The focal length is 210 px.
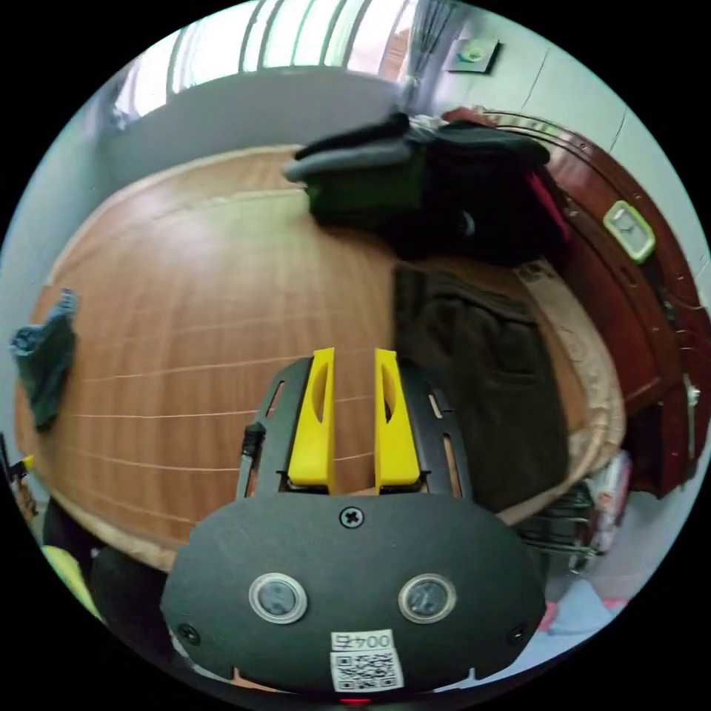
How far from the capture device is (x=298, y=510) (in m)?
0.045

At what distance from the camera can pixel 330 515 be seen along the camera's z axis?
4.5cm

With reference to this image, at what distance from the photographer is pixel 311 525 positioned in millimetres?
42

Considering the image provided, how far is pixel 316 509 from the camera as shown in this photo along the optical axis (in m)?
0.046

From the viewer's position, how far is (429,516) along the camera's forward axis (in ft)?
0.142

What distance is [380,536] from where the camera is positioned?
40mm

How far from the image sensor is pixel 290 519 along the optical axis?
43 millimetres

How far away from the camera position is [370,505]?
0.047 m
